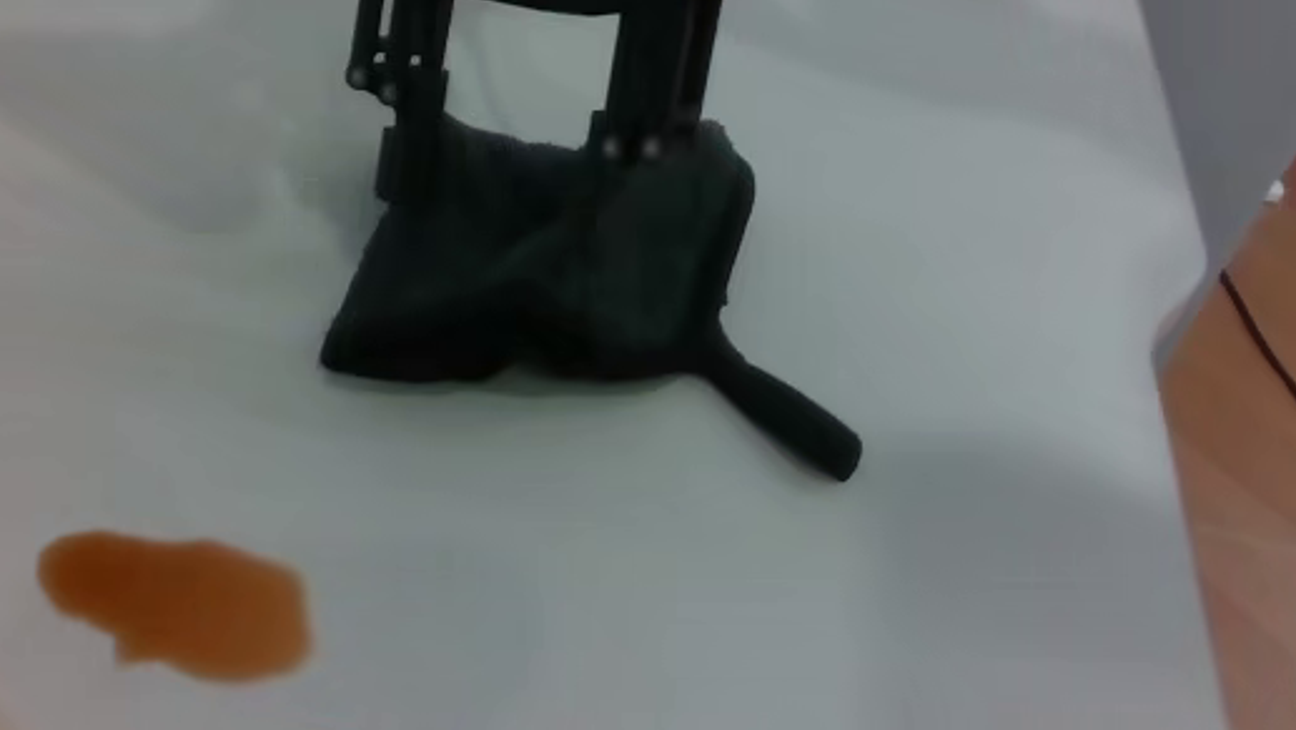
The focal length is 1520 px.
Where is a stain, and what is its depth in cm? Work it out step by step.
Pixel: (201, 608)
Endpoints: (51, 598), (306, 618)
Size in the image = √((306 - 51)² + (618 - 598)²) = 256 px
True size ≈ 5.0 cm
Depth = focal length × true size / size in the image = 1520 × 5.0 / 256 = 29.7 cm
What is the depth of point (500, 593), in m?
0.32
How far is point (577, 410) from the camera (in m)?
0.37
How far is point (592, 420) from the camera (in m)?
0.37
